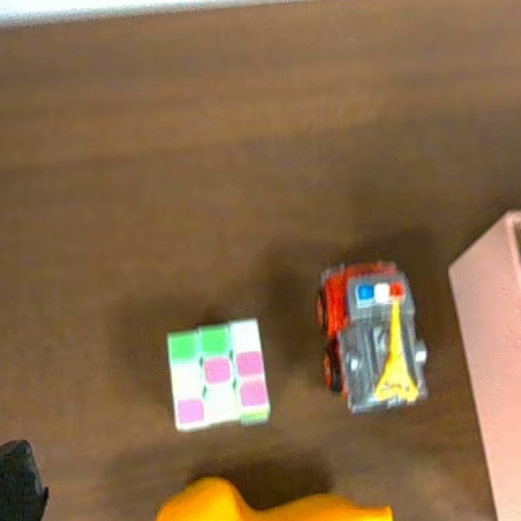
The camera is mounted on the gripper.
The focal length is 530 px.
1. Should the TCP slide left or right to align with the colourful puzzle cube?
Horizontally, the colourful puzzle cube is offset from the gripper to the left.
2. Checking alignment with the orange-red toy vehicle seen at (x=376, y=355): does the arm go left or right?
With respect to the fingers, the orange-red toy vehicle seen at (x=376, y=355) is located on the right.
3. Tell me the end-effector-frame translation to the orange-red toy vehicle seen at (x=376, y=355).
The TCP reaches the orange-red toy vehicle seen at (x=376, y=355) after a tool-frame translation of 1.9 inches to the right, 4.2 inches down and 7.7 inches forward.
